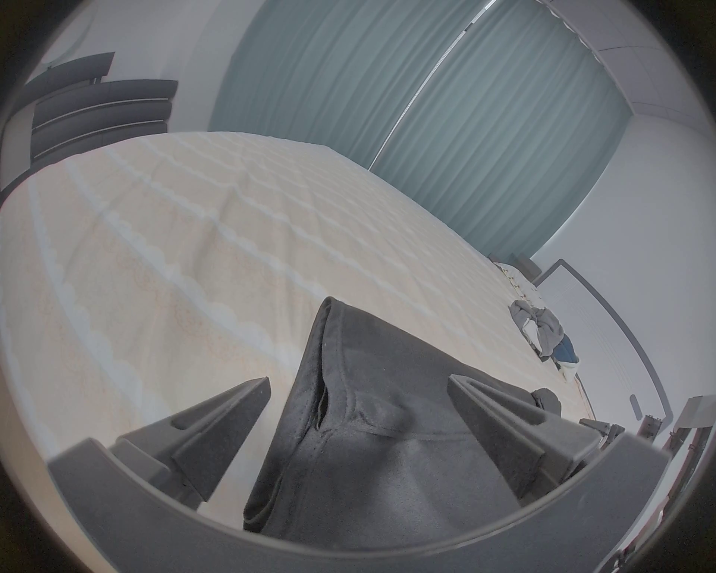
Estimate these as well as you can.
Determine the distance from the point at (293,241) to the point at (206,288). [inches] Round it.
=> Approx. 5 inches
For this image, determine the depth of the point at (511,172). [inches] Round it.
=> Approx. 45 inches
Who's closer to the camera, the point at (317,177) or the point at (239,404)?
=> The point at (239,404)
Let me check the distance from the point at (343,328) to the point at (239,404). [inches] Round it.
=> Approx. 4 inches
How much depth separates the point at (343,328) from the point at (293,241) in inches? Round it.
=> Approx. 3 inches
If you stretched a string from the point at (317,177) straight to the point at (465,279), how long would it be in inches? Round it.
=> Approx. 19 inches
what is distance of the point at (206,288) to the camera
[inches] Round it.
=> Approx. 5 inches
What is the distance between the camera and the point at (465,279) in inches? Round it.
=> Approx. 20 inches
